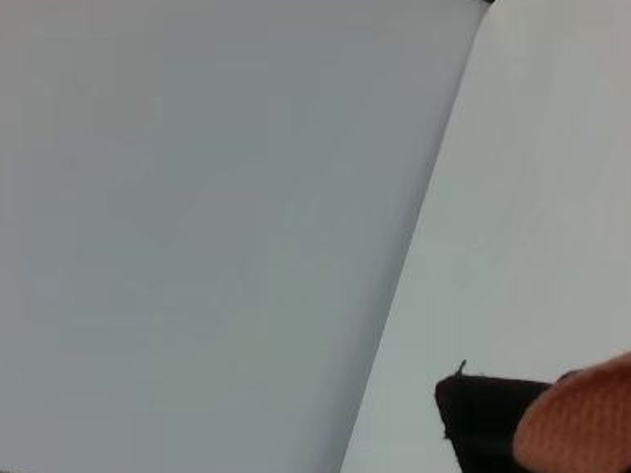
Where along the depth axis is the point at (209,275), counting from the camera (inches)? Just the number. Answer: 25.0
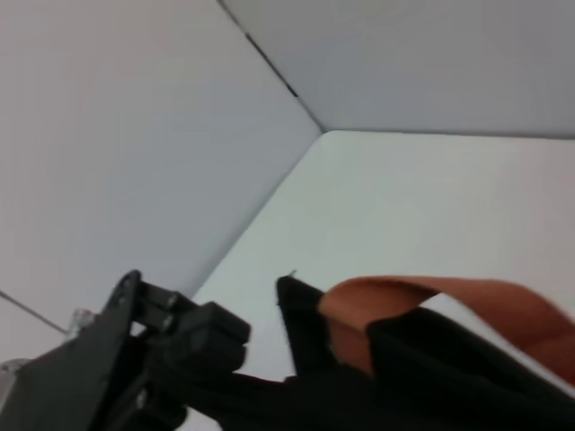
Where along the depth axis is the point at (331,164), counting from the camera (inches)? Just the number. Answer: 25.7
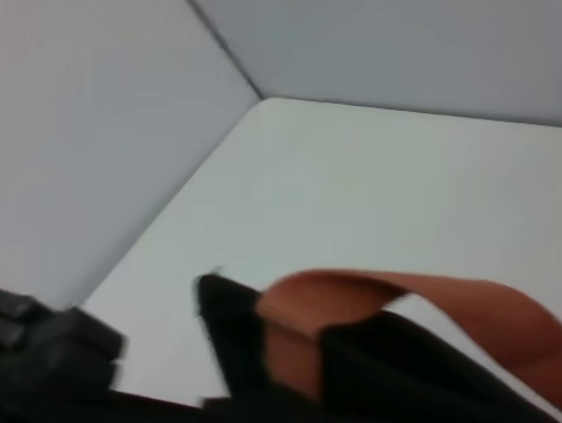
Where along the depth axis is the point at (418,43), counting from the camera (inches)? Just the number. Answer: 19.6
